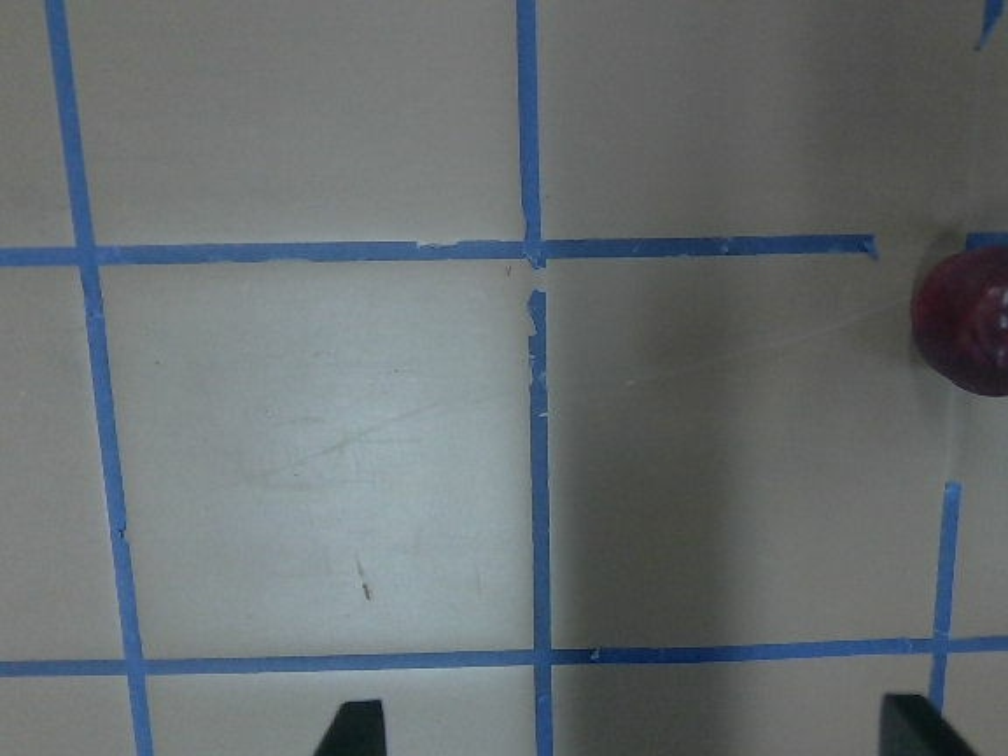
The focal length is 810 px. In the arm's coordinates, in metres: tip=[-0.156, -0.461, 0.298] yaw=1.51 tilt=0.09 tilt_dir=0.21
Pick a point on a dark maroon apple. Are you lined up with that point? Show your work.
Dark maroon apple: pixel (1001, 314)
Where the gripper would land: (574, 424)
Gap right in the image ≈ 0.201 m
Gap up in the image ≈ 0.064 m
Image right, in the arm's axes = (cos(yaw), sin(yaw)) = (cos(1.51), sin(1.51)) = (0.061, 0.998)
Image up, in the arm's axes = (-sin(yaw), cos(yaw)) = (-0.998, 0.061)
Move = gap right * image right + gap up * image up = 0.201 * (0.061, 0.998) + 0.064 * (-0.998, 0.061) = (-0.052, 0.205) m
New position = tip + move = (-0.156, -0.461) + (-0.052, 0.205) = (-0.208, -0.256) m
Distance to move = sqrt((-0.052)^2 + 0.205^2) = 0.211 m
Lined up (within 0.02 m)? 0.211 >= 0.02, so no
